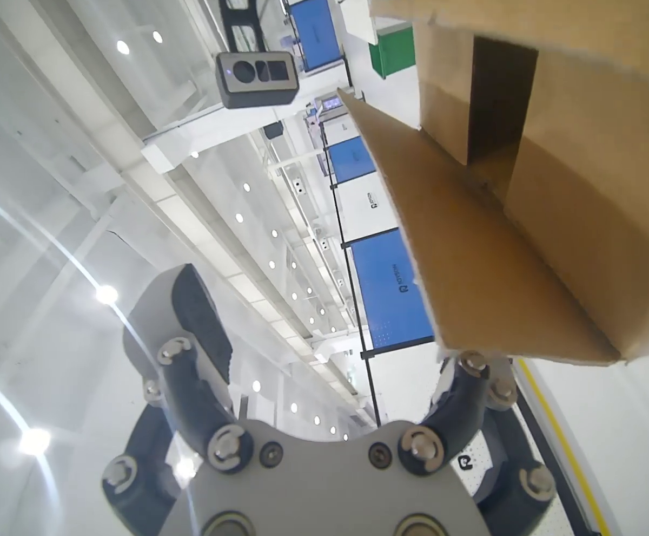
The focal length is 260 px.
The distance from the camera to the spot at 249,93 exceeds that to the spot at 566,122 by 10.7 centimetres.
The distance from the camera to the spot at 380,345 exceeds that to the spot at 598,374 by 124.6 centimetres.
The distance from the camera to the spot at 368,274 exceeds that to the spot at 470,501 by 280.2 centimetres.
From where the picture was taken, the spot at 388,362 is about 223.5 centimetres away.
The spot at 470,501 and the spot at 368,274 are 283.9 centimetres apart.
The distance of the spot at 249,93 from the spot at 388,362 is about 232.7 centimetres.
The vector from the spot at 566,122 to the spot at 598,374 has a length of 165.0 centimetres.
